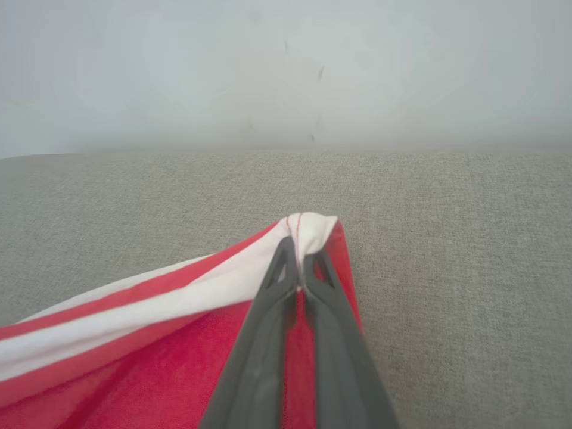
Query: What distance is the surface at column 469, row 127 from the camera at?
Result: 342 mm, roughly.
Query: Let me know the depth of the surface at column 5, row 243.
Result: Estimated at 309 mm.
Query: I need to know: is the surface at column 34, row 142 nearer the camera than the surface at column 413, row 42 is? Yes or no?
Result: No.
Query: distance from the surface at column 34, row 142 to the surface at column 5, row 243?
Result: Approximately 450 mm.
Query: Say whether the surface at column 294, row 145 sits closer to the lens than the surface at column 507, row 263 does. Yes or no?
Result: No.
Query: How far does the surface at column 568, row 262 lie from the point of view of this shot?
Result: 142 mm from the camera.
